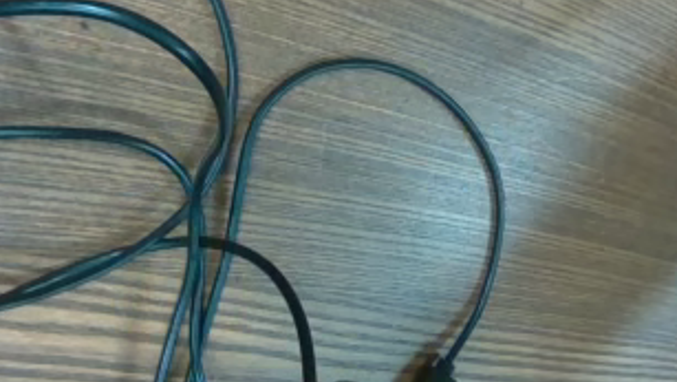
Is the gap between the camera and the spot at (477, 109) smaller than 6.5 inches? Reply YES or NO. NO
Tell me if the spot at (18, 367) is nearer to the camera than 4 inches. Reply YES or NO. NO
Would you say the spot at (228, 157) is behind the spot at (592, 56), depth-wise, from the camera's view? Reply YES or NO. NO
nearer the camera? the spot at (283, 199) or the spot at (14, 51) In the comparison between the spot at (283, 199) and the spot at (14, 51), the closer to the camera is the spot at (14, 51).
Compute the depth of the spot at (12, 345) in camera coordinates. The scene depth at the spot at (12, 345) is 8.9 inches.
Give the 3D distance separating the spot at (477, 109) and the spot at (592, 56). The estimated distance from the spot at (592, 56) to the spot at (477, 109) is 2.6 inches.
